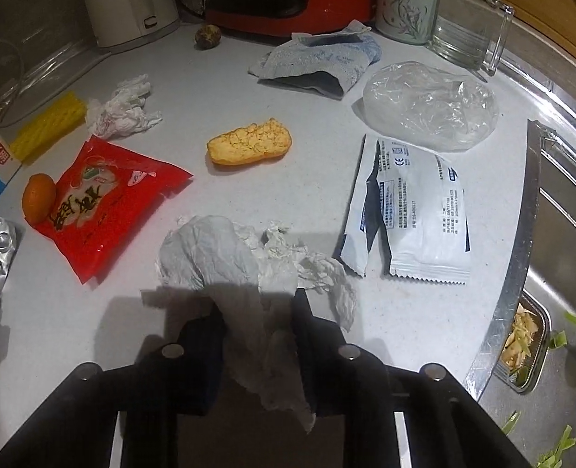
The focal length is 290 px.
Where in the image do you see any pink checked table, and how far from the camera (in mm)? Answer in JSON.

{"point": null, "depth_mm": null}

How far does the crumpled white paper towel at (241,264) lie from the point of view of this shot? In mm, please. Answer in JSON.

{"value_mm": 108}

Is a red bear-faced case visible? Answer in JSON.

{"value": false}

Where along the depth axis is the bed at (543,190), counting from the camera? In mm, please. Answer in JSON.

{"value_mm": null}

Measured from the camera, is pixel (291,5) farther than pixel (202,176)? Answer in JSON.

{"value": true}

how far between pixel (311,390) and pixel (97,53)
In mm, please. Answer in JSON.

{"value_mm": 554}

